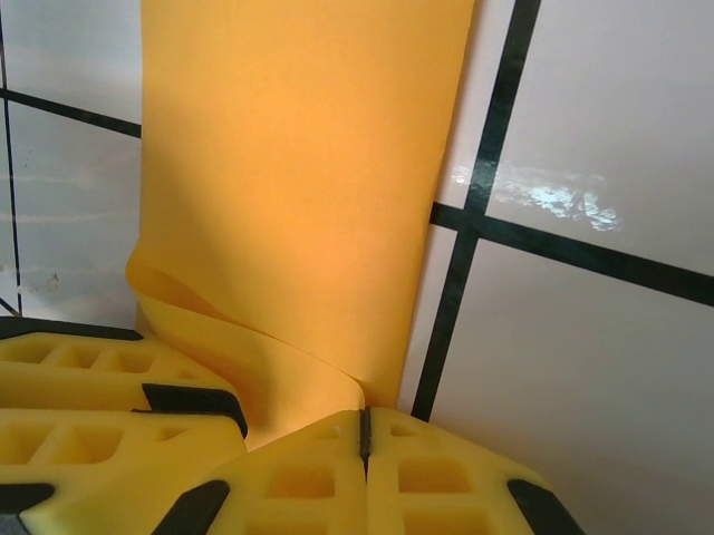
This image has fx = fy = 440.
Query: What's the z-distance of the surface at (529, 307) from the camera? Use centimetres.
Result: Roughly 7.3 cm.
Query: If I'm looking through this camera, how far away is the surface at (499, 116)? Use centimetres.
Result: Maybe 7.1 cm.
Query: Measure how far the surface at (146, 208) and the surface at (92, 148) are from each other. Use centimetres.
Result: It's about 3.7 cm.
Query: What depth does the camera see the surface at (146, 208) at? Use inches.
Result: That's 5.1 in.
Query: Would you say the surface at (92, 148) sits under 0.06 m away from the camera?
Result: no
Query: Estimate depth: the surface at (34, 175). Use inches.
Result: Its depth is about 6.8 in.
